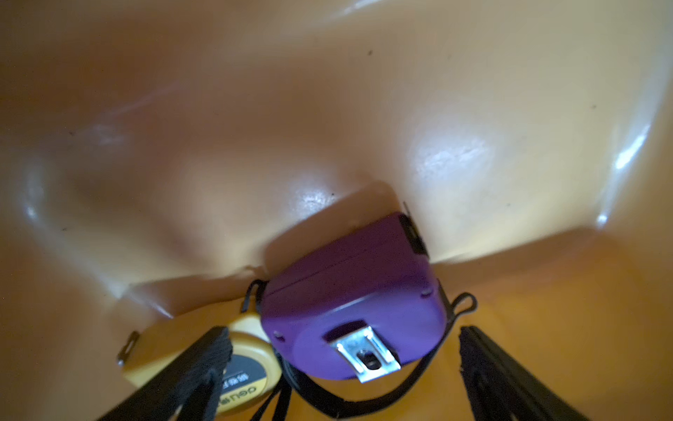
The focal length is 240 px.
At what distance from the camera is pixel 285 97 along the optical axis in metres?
0.07

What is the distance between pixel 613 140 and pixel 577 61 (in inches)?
1.55

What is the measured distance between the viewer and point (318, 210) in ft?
0.31

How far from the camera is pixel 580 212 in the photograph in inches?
4.28

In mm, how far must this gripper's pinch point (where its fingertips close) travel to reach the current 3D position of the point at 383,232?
44

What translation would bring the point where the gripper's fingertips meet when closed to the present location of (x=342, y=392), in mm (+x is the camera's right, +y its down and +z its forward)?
(2, 41, 27)

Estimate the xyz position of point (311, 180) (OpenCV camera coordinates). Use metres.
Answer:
(-0.010, -0.009, 0.088)

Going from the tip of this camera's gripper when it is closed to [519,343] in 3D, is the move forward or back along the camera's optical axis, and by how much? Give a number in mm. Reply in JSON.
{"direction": "forward", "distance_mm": 19}

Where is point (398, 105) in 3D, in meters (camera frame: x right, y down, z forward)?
(0.019, -0.030, 0.076)

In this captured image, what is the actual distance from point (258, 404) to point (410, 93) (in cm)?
15.4

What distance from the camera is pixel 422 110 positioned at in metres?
0.08

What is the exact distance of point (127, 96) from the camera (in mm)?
68

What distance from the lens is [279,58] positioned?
66mm

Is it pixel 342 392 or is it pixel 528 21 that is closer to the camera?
pixel 528 21

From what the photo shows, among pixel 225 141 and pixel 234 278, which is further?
pixel 234 278

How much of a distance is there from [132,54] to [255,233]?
0.06 metres

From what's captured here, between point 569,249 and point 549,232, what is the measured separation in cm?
2.1

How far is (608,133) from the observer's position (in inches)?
3.46

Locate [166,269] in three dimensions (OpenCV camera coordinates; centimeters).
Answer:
(-7.7, 2.7, 10.5)

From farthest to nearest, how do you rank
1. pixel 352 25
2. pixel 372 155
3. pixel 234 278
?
pixel 234 278 > pixel 372 155 > pixel 352 25

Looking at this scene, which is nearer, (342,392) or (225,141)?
(225,141)

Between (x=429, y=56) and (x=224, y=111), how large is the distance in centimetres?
6.3

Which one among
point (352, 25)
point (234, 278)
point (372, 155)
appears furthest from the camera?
point (234, 278)

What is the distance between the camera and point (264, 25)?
0.06 m

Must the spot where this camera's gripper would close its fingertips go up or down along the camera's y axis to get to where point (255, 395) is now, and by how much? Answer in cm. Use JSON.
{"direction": "down", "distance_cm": 3.7}

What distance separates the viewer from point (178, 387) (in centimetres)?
7.1

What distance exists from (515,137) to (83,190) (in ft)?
0.51
